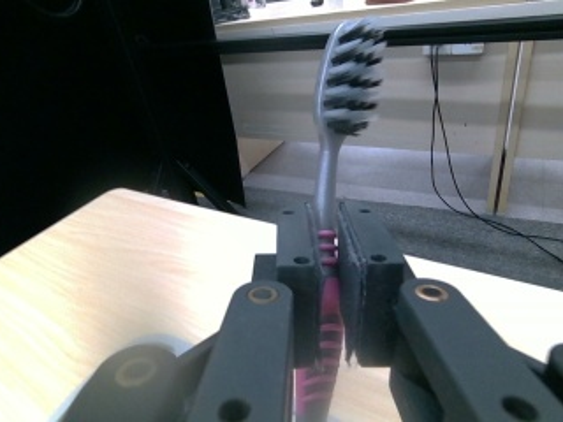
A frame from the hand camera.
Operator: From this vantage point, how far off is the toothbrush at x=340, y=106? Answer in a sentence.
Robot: The distance between the lens and the toothbrush at x=340, y=106 is 0.10 metres.
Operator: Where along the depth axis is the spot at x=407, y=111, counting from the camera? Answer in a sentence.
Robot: The distance between the camera and the spot at x=407, y=111 comes out to 1.34 metres.
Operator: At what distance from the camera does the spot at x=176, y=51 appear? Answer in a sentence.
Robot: Measured from the camera, the spot at x=176, y=51 is 1.25 metres away.
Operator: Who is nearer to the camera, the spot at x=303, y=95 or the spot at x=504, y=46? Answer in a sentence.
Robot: The nearer to the camera, of the spot at x=303, y=95 and the spot at x=504, y=46, is the spot at x=504, y=46.
